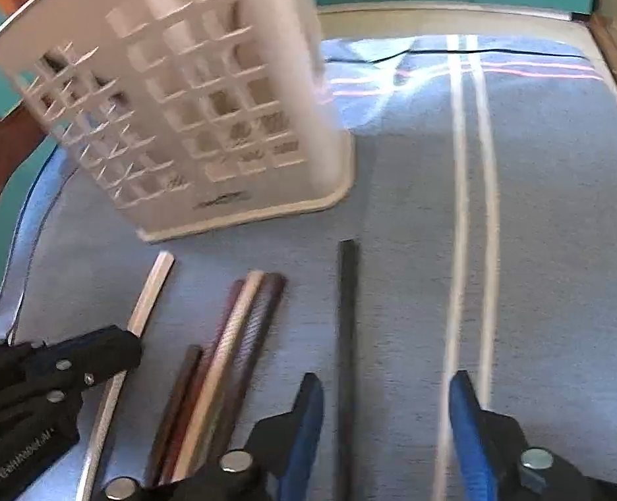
Prompt: Depth comparison between the spot at pixel [115, 258] and the spot at pixel [434, 209]: which is farther?
Response: the spot at pixel [115, 258]

Prompt: Which is farther away in this picture, the spot at pixel [159, 39] or the spot at pixel [134, 126]?
Response: the spot at pixel [134, 126]

Prompt: From this vantage point, how far off is the spot at pixel [231, 345]? In cm, please. Don't use digits.
Response: seventeen centimetres

Prompt: What's the depth to the spot at pixel [598, 262]? In cm, please. Don't use digits.
Response: thirteen centimetres

Prompt: Can you estimate how far the spot at pixel [134, 126] is from the spot at pixel [434, 209]? In cm, please. Don't use digits.
Response: fourteen centimetres

Prompt: If I drew a straight line from the spot at pixel [231, 345] to the spot at pixel [294, 219], how long would it be? In cm, please. Don't use digits.
Response: seven centimetres

Prompt: I'd like the distance from the camera to the spot at pixel [294, 219]. In cm, please. Don't use digits.
Response: twenty centimetres

